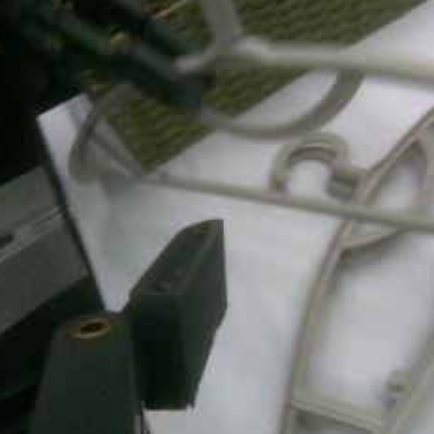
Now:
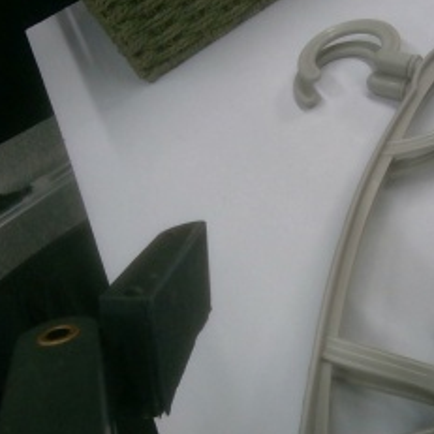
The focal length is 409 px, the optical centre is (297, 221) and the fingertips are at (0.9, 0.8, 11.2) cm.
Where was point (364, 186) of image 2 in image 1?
[321, 271]
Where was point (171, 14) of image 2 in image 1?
[171, 119]
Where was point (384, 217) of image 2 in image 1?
[336, 293]
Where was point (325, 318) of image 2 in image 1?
[292, 373]
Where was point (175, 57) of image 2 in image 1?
[171, 151]
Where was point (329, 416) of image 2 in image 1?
out of view
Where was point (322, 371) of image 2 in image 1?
[288, 414]
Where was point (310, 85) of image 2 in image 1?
[282, 184]
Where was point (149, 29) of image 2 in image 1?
[152, 131]
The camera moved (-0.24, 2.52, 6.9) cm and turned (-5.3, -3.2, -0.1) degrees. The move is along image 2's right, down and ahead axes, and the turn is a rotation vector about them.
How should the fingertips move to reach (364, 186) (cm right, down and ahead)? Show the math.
Match in image 1: (321, 271)
Lens distortion: small
Without the rotation = (321, 271) rotated by (5.3, 3.2, 0.1) degrees = (344, 233)
Parallax in y = 233 - 186 = 47 px
Pixels from centre = 233 - 221 = 12 px
Depth = (focal length * move down - pixels from centre * move ahead) / parallax = (409 * 2.52 - 12 * 6.9) / 47 = (1030.68 - 82.8) / 47 = 947.88 / 47 = 20.2 cm
Right of the camera = (x - centre x) * depth / focal length = (364 - 297) * 20.2 / 409 = 3.3 cm
Down from the camera = (y - centre y) * depth / focal length = (186 - 221) * 20.2 / 409 = -1.7 cm
Offset = (right, down, depth) - fingertips = (3.3, -1.7, 20.2) - (0.9, 0.8, 11.2) = (2.4, -2.5, 9.0) cm
Would the fingertips close on that exact spot? no
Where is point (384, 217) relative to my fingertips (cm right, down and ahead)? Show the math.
Match in image 1: (336, 293)
Lens distortion: small
Without the rotation = (336, 293) rotated by (5.3, 3.2, 0.1) degrees = (359, 255)
Parallax in y = 255 - 217 = 38 px
Pixels from centre = 255 - 221 = 34 px
Depth = (focal length * move down - pixels from centre * move ahead) / parallax = (409 * 2.52 - 34 * 6.9) / 38 = (1030.68 - 234.6) / 38 = 796.08 / 38 = 20.9 cm
Right of the camera = (x - centre x) * depth / focal length = (384 - 297) * 20.9 / 409 = 4.4 cm
Down from the camera = (y - centre y) * depth / focal length = (217 - 221) * 20.9 / 409 = -0.2 cm
Offset = (right, down, depth) - fingertips = (4.4, -0.2, 20.9) - (0.9, 0.8, 11.2) = (3.5, -1.0, 9.7) cm
Would the fingertips close on that exact spot? no
